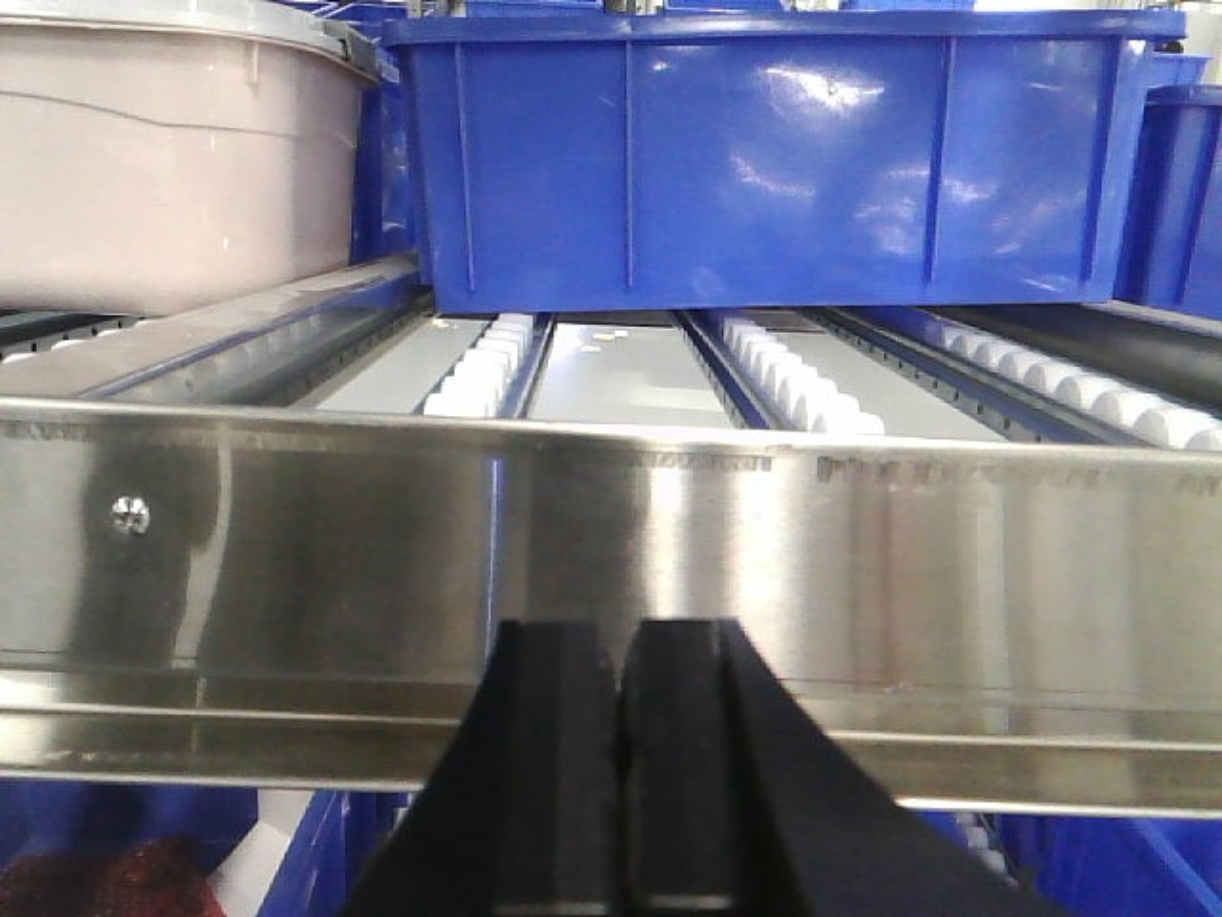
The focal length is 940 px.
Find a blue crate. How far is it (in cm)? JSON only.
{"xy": [764, 161], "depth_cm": 57.4}
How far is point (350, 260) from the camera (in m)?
0.643
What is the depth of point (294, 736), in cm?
22.5
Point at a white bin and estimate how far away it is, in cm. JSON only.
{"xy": [182, 172], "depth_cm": 45.5}
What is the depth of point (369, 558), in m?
0.213
